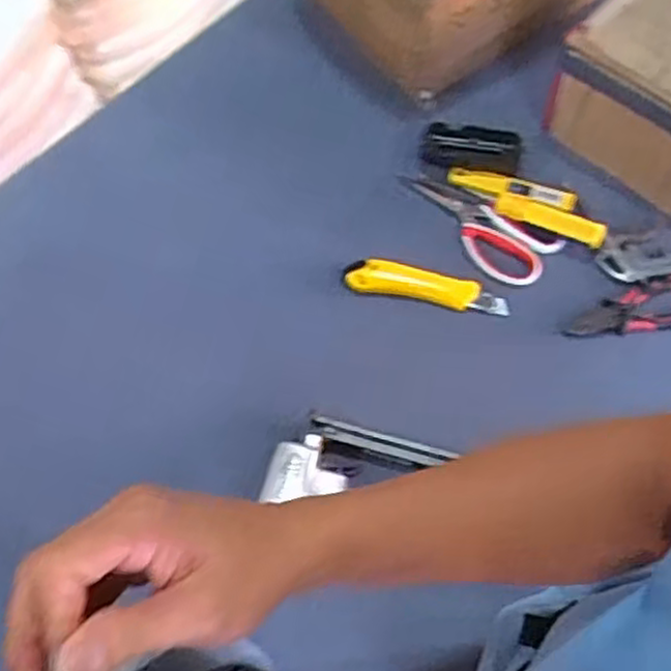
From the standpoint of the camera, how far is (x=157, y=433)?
787mm

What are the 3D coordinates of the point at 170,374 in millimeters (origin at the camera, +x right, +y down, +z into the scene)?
(-167, 39, 787)

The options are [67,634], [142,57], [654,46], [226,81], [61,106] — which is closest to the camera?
[67,634]

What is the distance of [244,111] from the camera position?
0.903 metres

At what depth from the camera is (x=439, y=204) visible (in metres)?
0.854

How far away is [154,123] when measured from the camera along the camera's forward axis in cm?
87.8

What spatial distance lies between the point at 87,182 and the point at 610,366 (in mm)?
588

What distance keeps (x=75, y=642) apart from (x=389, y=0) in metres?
0.717

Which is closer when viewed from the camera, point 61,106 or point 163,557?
point 163,557

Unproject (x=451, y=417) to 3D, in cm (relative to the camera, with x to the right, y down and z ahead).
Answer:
(11.9, 8.4, 78.8)

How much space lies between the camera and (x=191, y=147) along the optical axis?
0.886 meters

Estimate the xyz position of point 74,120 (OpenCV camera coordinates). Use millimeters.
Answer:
(-476, -391, 1431)

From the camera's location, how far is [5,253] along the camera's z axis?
80.2 centimetres

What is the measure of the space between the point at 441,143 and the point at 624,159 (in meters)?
0.196

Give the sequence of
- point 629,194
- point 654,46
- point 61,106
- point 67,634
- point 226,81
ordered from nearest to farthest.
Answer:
point 67,634, point 654,46, point 629,194, point 226,81, point 61,106

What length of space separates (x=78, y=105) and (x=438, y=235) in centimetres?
93.7

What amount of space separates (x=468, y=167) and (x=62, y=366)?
48.0 centimetres

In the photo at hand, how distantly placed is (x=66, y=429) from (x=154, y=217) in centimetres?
24.8

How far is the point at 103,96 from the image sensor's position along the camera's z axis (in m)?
1.631

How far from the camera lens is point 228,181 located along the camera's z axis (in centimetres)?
88.7

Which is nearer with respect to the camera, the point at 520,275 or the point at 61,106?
the point at 520,275

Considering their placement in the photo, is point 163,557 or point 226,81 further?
point 226,81

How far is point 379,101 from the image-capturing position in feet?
2.960
